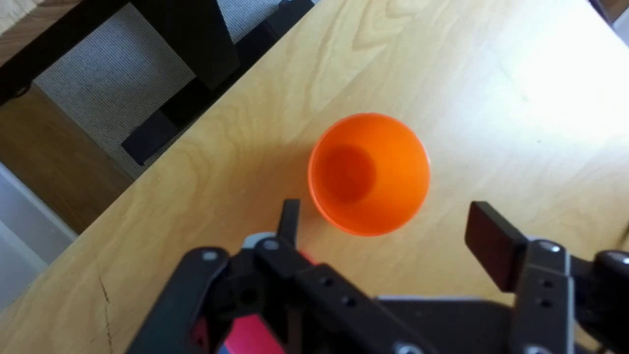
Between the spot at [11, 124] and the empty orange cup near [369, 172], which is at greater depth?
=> The spot at [11, 124]
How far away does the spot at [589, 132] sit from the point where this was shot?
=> 324 mm
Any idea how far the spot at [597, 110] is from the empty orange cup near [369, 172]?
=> 217 mm
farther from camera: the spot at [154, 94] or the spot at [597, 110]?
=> The spot at [154, 94]
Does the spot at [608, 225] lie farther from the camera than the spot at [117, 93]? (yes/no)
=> No
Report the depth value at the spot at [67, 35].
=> 369 mm
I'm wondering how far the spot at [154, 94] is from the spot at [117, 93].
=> 102 mm
